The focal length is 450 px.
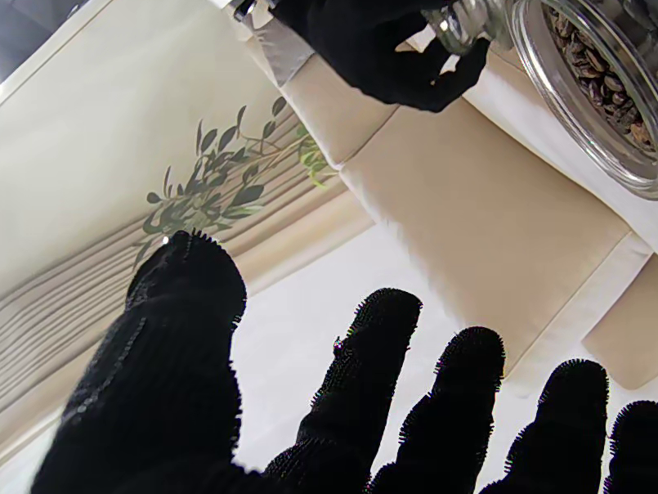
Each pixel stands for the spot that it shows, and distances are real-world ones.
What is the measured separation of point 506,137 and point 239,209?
16.02 inches

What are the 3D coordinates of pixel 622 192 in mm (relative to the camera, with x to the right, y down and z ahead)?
(306, -57, 433)

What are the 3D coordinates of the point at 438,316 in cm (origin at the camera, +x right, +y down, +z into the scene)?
(12.5, 7.8, 49.2)

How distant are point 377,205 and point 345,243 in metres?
0.067

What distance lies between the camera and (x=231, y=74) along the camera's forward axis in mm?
861

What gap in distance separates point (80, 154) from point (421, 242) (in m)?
0.732

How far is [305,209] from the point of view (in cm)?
65.7

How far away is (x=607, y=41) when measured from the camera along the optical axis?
11.7 cm

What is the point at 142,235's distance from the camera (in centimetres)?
78.5

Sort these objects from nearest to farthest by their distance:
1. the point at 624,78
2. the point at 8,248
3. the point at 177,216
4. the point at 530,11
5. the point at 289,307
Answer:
the point at 624,78 < the point at 530,11 < the point at 289,307 < the point at 177,216 < the point at 8,248

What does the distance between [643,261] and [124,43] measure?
100.5 centimetres

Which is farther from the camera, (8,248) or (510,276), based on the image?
(8,248)

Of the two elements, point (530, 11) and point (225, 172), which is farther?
point (225, 172)

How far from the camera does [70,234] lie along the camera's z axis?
0.852 m

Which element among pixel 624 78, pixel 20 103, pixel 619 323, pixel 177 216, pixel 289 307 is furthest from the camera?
pixel 20 103

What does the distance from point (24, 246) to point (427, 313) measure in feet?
2.515

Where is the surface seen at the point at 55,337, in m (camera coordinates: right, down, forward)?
(-0.413, 0.139, 0.737)

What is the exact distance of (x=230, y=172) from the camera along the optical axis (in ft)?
2.542

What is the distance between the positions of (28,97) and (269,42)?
0.578 metres

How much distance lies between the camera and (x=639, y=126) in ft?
0.506

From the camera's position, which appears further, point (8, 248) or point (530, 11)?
point (8, 248)

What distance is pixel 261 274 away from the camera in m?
0.630

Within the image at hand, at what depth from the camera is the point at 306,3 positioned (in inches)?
11.85
